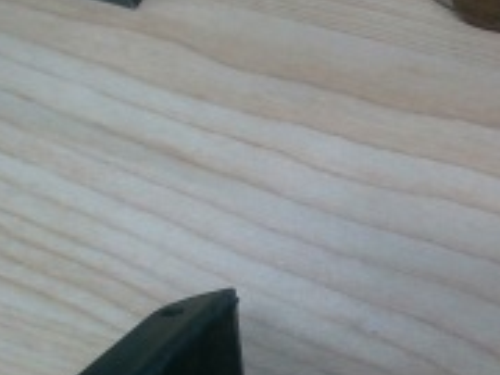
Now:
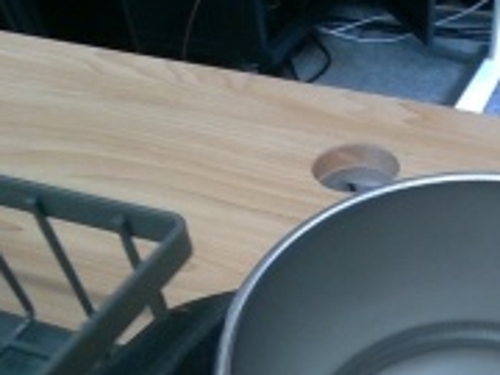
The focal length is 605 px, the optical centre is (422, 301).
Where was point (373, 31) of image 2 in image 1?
out of view
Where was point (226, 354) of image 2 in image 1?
moved
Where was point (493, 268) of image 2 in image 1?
out of view
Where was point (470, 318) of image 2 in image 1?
out of view
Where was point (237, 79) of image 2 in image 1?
out of view
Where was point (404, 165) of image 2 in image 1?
out of view
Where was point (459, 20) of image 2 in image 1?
out of view
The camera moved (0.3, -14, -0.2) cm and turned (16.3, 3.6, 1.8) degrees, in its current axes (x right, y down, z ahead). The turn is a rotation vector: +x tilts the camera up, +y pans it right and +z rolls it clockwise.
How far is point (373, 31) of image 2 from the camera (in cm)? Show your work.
In image 1: out of view, so can't triangulate
Estimated depth ≈ 194.4 cm
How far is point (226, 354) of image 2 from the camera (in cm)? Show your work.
In image 1: it moved, so can't triangulate
Estimated depth ≈ 7.9 cm
